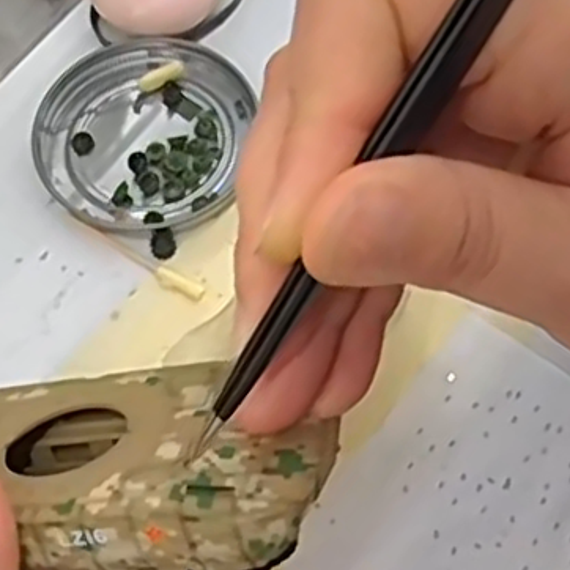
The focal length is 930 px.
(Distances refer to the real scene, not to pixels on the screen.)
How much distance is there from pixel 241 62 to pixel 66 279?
102 millimetres

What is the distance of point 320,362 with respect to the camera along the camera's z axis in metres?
0.170

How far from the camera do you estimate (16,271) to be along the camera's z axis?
1.037 feet

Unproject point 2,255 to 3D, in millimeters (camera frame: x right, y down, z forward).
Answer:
(-98, -10, 319)

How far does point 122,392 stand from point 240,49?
0.191m

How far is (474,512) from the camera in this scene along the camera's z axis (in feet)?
0.907

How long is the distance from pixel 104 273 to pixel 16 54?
0.332 ft

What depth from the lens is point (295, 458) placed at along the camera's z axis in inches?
6.40

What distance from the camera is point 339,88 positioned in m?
0.132

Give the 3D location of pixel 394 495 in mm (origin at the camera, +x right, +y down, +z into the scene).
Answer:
(33, 64, 279)

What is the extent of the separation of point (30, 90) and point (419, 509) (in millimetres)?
207

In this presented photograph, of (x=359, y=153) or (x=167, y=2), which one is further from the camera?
(x=167, y=2)

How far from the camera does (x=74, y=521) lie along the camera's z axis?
0.156 metres

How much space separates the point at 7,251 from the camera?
0.319m

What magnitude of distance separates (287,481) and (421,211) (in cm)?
5.4

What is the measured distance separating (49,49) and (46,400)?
0.661 ft

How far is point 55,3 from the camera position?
14.12 inches

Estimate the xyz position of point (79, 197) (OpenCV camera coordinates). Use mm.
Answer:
(-73, -31, 326)

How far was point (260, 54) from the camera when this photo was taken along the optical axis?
0.342m
